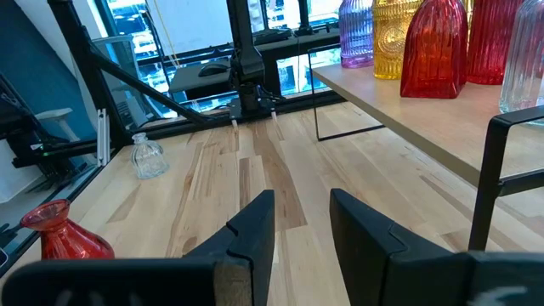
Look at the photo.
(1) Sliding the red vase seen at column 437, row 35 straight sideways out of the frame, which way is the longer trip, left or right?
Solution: left
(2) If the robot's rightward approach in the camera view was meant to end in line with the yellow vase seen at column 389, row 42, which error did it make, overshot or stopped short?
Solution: stopped short
